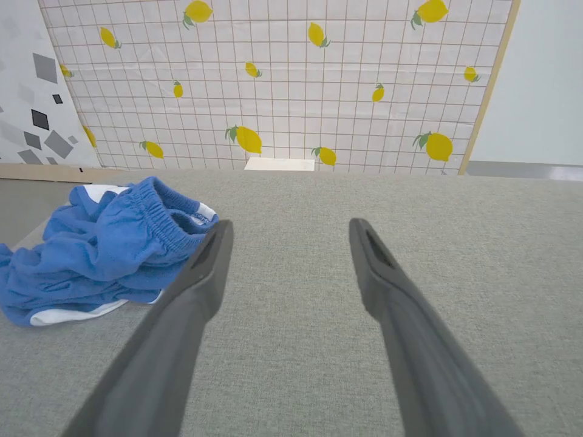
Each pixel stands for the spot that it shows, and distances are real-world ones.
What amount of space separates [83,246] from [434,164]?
956 mm

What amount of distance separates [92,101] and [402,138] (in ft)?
3.230

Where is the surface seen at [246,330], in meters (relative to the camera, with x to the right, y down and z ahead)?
(-0.036, 0.087, 0.234)

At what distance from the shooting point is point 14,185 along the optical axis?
1.124 meters

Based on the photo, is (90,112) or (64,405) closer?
(64,405)

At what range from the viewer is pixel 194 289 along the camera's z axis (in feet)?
0.263

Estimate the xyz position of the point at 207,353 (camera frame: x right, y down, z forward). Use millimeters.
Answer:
(-62, 100, 220)

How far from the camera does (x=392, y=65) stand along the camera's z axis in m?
0.780

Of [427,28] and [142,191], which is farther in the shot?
[427,28]

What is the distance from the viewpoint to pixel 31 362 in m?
0.217

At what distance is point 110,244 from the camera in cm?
20.3

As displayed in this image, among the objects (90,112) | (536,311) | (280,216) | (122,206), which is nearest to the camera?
(122,206)

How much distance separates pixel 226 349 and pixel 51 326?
0.508 ft

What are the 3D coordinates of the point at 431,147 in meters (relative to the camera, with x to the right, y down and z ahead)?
(0.419, -0.215, 0.903)

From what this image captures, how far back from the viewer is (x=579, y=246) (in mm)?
309

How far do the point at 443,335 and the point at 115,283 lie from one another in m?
0.249

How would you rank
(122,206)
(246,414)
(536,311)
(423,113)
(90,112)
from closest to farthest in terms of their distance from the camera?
(246,414), (122,206), (536,311), (423,113), (90,112)

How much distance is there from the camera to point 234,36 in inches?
30.17

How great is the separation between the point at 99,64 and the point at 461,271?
3.444 feet

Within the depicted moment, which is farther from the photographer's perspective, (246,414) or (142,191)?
(142,191)

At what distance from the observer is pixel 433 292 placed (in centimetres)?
26.0

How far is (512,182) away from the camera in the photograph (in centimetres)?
42.6

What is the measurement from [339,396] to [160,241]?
164mm
